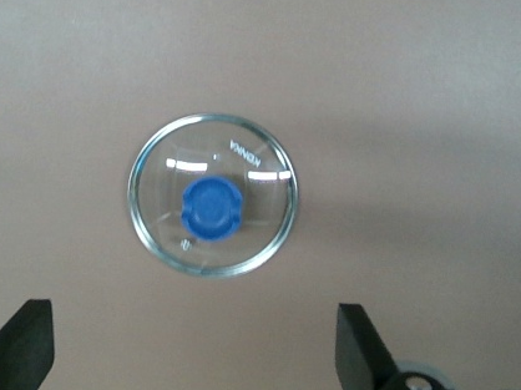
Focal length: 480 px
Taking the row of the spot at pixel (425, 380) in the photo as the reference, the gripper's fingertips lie above it.
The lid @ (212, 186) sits 281 mm from the gripper's fingertips.
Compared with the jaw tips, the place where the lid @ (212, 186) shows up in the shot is higher.
